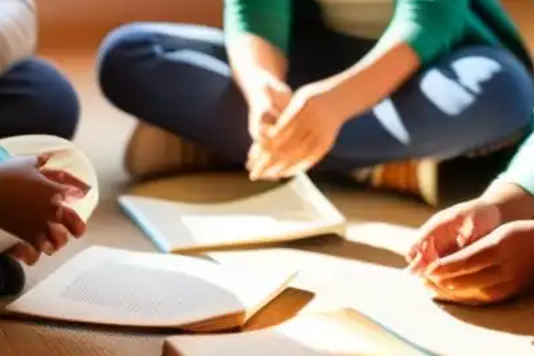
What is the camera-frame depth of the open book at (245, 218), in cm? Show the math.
Edges: (130, 219), (328, 199)
True span across the view ≈ 24.3 cm
Span in pixels = sqrt((328 - 130)^2 + (219 - 199)^2) = 199 px
Focal length ≈ 1800 px
Distance = focal length * true span / span in pixels = 1800 * 24.3 / 199 = 219.8 cm
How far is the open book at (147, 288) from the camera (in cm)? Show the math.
Edges: (4, 312), (292, 269)
True span across the view ≈ 30.9 cm
Span in pixels = sqrt((292 - 4)^2 + (312 - 269)^2) = 291 px
Distance = focal length * true span / span in pixels = 1800 * 30.9 / 291 = 191.1 cm
